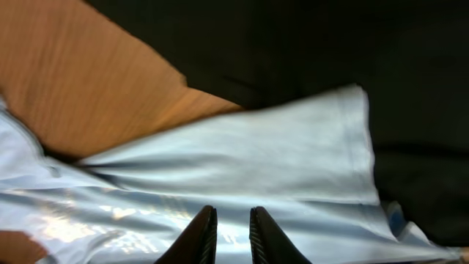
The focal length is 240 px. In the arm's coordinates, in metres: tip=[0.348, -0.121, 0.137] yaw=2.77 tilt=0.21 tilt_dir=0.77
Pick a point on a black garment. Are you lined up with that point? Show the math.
Black garment: pixel (259, 51)
Spot straight below the gripper: (247, 79)
Error right in the picture: about 0.009 m
Error up in the picture: about 0.024 m
Picture right, in the arm's axes = (cos(yaw), sin(yaw)) = (cos(2.77), sin(2.77)) = (-0.932, 0.363)
Picture up, in the arm's axes = (-sin(yaw), cos(yaw)) = (-0.363, -0.932)
Move = error right * picture right + error up * picture up = 0.009 * (-0.932, 0.363) + 0.024 * (-0.363, -0.932) = (-0.017, -0.019) m
Goal = tip + move = (0.348, -0.121) + (-0.017, -0.019) = (0.331, -0.140) m
Length of the move = sqrt((-0.017)^2 + (-0.019)^2) = 0.025 m
Lined up (within 0.02 m)? 0.025 >= 0.02, so no
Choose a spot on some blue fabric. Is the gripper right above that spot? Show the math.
Blue fabric: pixel (281, 158)
Spot straight below the gripper: (247, 79)
Error right in the picture: about 0.037 m
Error up in the picture: about -0.079 m
Picture right, in the arm's axes = (cos(yaw), sin(yaw)) = (cos(2.77), sin(2.77)) = (-0.932, 0.363)
Picture up, in the arm's axes = (-sin(yaw), cos(yaw)) = (-0.363, -0.932)
Move = error right * picture right + error up * picture up = 0.037 * (-0.932, 0.363) + (-0.079) * (-0.363, -0.932) = (-0.006, 0.087) m
Goal = tip + move = (0.348, -0.121) + (-0.006, 0.087) = (0.342, -0.034) m
Length of the move = sqrt((-0.006)^2 + 0.087^2) = 0.087 m
Lined up (within 0.02 m)? 0.087 >= 0.02, so no
